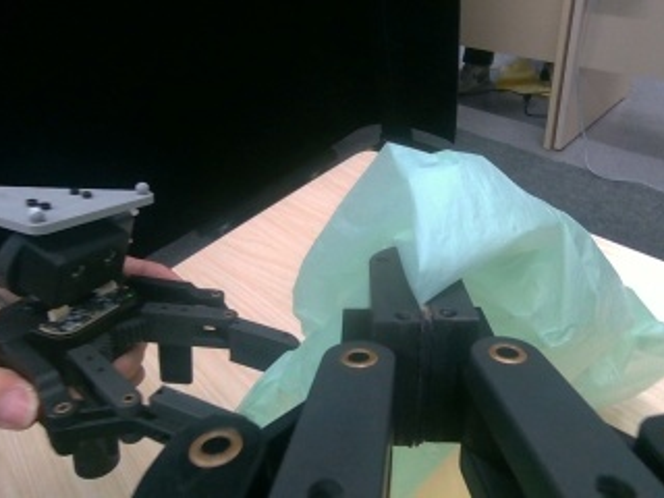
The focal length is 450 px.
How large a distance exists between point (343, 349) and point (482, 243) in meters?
0.055

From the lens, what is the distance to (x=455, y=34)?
1.313m

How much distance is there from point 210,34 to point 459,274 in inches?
45.28

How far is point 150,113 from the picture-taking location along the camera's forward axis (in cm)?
106.8

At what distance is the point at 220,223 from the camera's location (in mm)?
1329

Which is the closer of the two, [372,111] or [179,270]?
[179,270]

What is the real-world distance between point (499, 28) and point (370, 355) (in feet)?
6.143

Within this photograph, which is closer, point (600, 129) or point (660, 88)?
point (600, 129)

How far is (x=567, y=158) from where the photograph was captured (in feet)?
5.379

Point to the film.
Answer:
(486,250)

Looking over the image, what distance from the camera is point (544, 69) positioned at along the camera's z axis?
7.038ft

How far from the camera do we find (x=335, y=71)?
136.8 centimetres

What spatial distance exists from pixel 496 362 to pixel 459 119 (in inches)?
82.76

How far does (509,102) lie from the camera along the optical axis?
205.0 centimetres

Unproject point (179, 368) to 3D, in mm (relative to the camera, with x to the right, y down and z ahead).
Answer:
(-89, 70, 272)

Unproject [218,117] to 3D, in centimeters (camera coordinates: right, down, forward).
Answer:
(-28.8, -33.9, 118.2)

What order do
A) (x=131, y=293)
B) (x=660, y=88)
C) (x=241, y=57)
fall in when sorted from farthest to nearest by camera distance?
(x=660, y=88) → (x=241, y=57) → (x=131, y=293)

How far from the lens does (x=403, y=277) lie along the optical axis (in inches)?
3.91
